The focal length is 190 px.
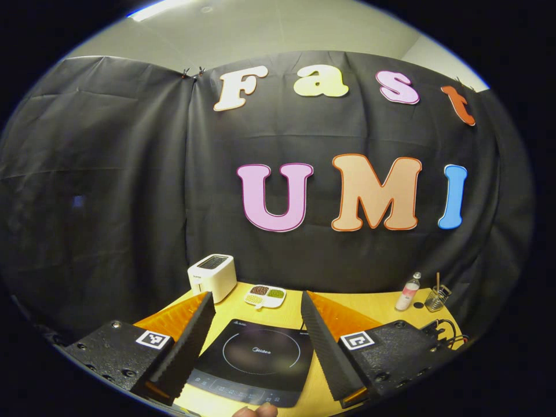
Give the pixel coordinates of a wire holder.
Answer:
(437,297)

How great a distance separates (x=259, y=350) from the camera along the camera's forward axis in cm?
34.0

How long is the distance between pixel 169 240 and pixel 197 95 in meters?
0.85

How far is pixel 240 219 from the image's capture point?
0.74 m

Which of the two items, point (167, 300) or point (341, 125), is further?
point (167, 300)

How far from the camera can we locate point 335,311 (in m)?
0.11

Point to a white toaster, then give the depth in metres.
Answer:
(212, 277), 0.558 metres

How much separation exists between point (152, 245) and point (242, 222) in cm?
41.2

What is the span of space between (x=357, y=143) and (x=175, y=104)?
0.87 metres

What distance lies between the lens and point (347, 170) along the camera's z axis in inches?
22.98

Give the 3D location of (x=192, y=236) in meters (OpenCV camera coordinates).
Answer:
(-0.392, 0.145, 0.780)

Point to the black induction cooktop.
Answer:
(259, 358)

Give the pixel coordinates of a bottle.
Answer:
(408, 293)

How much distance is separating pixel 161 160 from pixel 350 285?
3.329ft

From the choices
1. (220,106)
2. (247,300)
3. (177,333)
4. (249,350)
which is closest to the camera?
(177,333)

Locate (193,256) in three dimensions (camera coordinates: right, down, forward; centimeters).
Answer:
(-39.7, 26.2, 78.6)

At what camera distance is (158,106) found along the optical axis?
0.61m

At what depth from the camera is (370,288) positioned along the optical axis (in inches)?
25.73

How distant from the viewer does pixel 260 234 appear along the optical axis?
725 millimetres

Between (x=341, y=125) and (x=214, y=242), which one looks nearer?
(x=341, y=125)

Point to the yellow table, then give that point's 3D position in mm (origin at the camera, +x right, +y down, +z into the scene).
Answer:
(354, 302), at (317, 422, 609)

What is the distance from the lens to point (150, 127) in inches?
23.66
